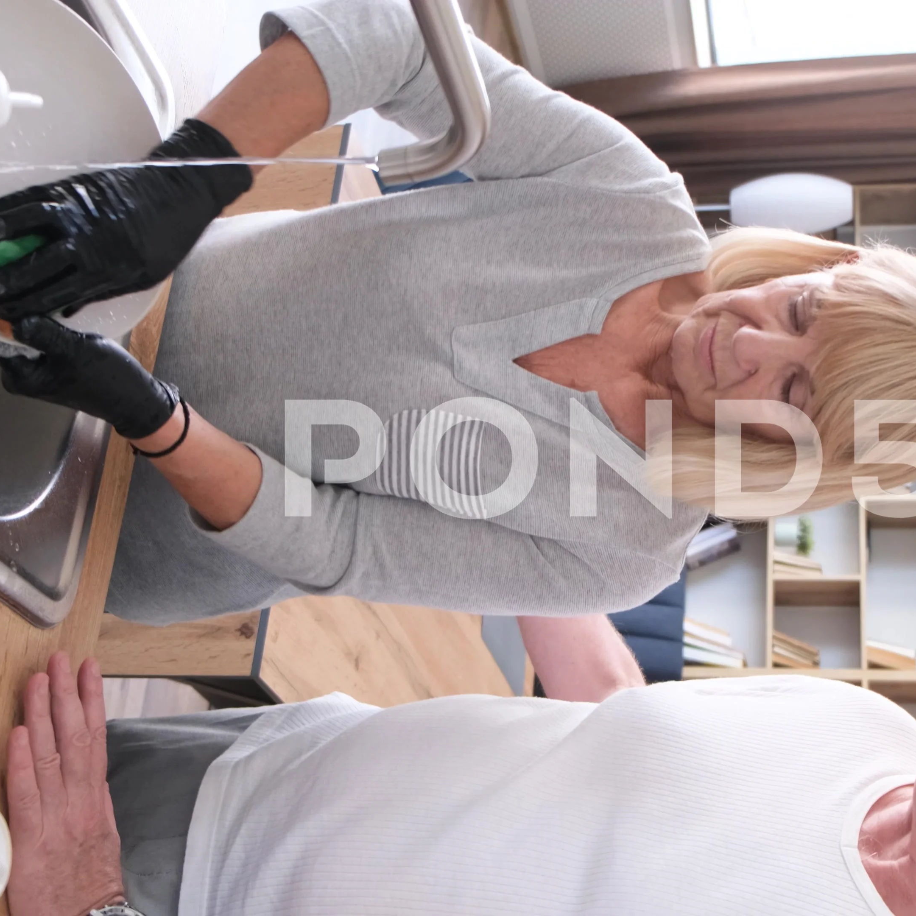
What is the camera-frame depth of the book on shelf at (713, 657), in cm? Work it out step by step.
Edges: (682, 653), (743, 659)
Physical span across the line of sight: about 17.6 cm
Span in pixels = sqrt((743 - 682)^2 + (659 - 653)^2) = 61 px
Focal length: about 1150 px
Distance = focal length * physical span / span in pixels = 1150 * 17.6 / 61 = 331.8 cm
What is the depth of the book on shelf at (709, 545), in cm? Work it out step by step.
Edges: (685, 556), (738, 533)
Physical span across the line of sight: about 17.7 cm
Span in pixels = sqrt((738 - 685)^2 + (556 - 533)^2) = 58 px
Distance = focal length * physical span / span in pixels = 1150 * 17.7 / 58 = 350.9 cm
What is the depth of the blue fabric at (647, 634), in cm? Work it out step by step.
Edges: (681, 574), (681, 678)
Physical span across the line of sight: about 28.0 cm
Span in pixels = 678 - 574 = 104 px
Distance = focal length * physical span / span in pixels = 1150 * 28.0 / 104 = 309.6 cm
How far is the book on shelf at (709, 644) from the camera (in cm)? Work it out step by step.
Edges: (683, 636), (741, 654)
Physical span across the line of sight: about 17.6 cm
Span in pixels = sqrt((741 - 683)^2 + (654 - 636)^2) = 61 px
Distance = focal length * physical span / span in pixels = 1150 * 17.6 / 61 = 331.8 cm
